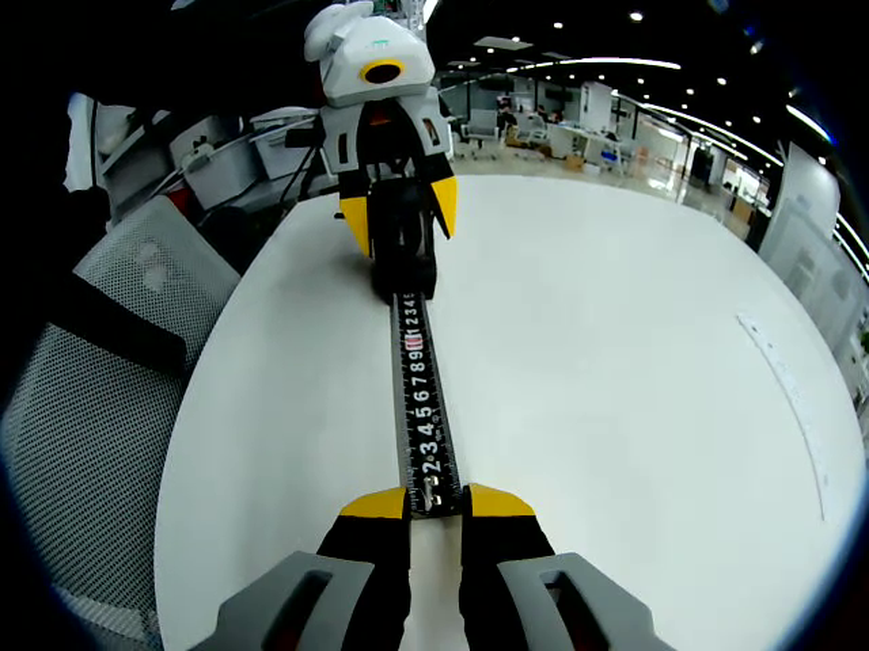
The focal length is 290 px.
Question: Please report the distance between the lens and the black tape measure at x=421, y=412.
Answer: The black tape measure at x=421, y=412 sits about 14.5 cm away.

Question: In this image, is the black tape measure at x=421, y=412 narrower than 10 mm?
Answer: No

